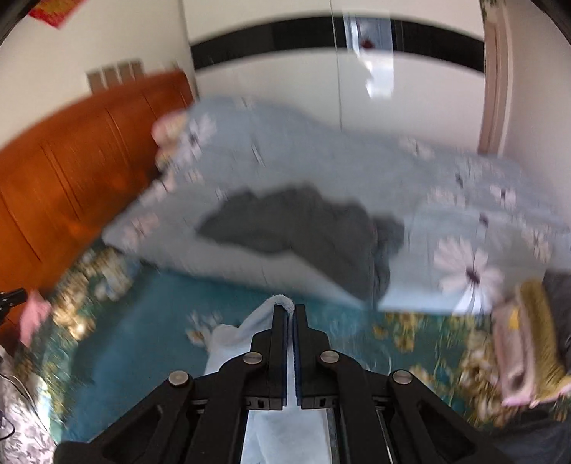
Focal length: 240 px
Distance from the surface at (349, 411) to the bedspread at (152, 332)? Answer in a sentence.
A straight line from the bedspread at (152, 332) to the surface at (349, 411) would be 21.6 inches long.
What is the depth value of the bedspread at (152, 332)? Answer in a sentence.
The range from the camera to the bedspread at (152, 332) is 17.6 inches.
Give me the depth of the surface at (316, 370). Answer in a sentence.
Seen from the camera, the surface at (316, 370) lies at a depth of 2.9 inches.
distance the surface at (317, 355) and the surface at (316, 370)
Answer in a sentence.
From the surface at (317, 355) to the surface at (316, 370) it is 0.2 inches.
Seen from the camera, which is farther off, the surface at (306, 137) or the surface at (361, 293)? Answer in a sentence.
Checking the surface at (306, 137) against the surface at (361, 293), the farther from the camera turns out to be the surface at (306, 137).
Which is nearest the camera out of the surface at (450, 78) and the surface at (102, 276)? Answer in a sentence.
Comparing how far the surface at (450, 78) and the surface at (102, 276) are from the camera, the nearer is the surface at (102, 276).
Check if the surface at (349, 411) is closer to camera than the surface at (317, 355). Yes or no?
Yes
